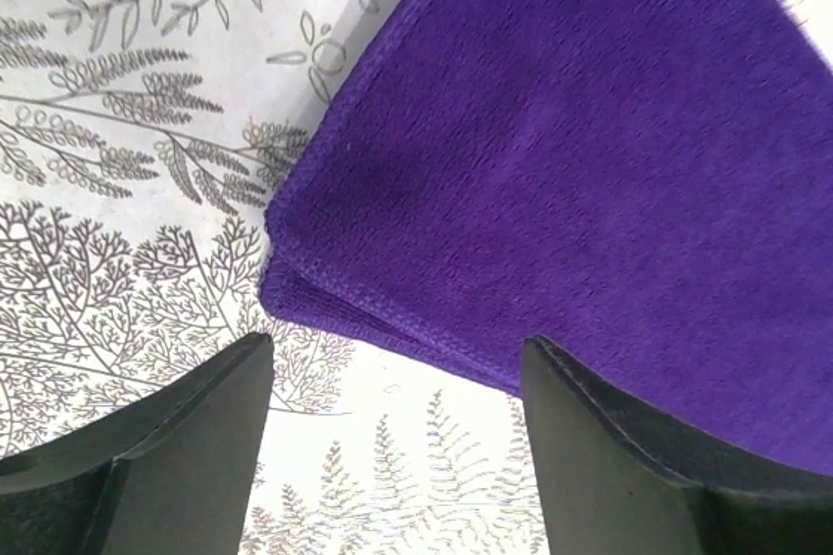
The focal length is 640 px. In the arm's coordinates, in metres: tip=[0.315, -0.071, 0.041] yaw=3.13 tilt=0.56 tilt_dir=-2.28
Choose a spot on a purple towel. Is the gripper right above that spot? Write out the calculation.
Purple towel: at (602, 175)
Going straight down, the gripper lands at: (356, 291)
Gap right in the image ≈ 0.080 m
Gap up in the image ≈ 0.023 m
Image right, in the arm's axes = (cos(yaw), sin(yaw)) = (cos(3.13), sin(3.13)) = (-1.000, 0.012)
Image up, in the arm's axes = (-sin(yaw), cos(yaw)) = (-0.012, -1.000)
Move = gap right × image right + gap up × image up = 0.080 × (-1.000, 0.012) + 0.023 × (-0.012, -1.000) = (-0.080, -0.022) m
Target = tip + move = (0.315, -0.071) + (-0.080, -0.022) = (0.235, -0.093) m
Distance to move = √((-0.080)² + (-0.022)²) = 0.083 m
Lined up (within 0.02 m)? 0.083 ≥ 0.02, so no
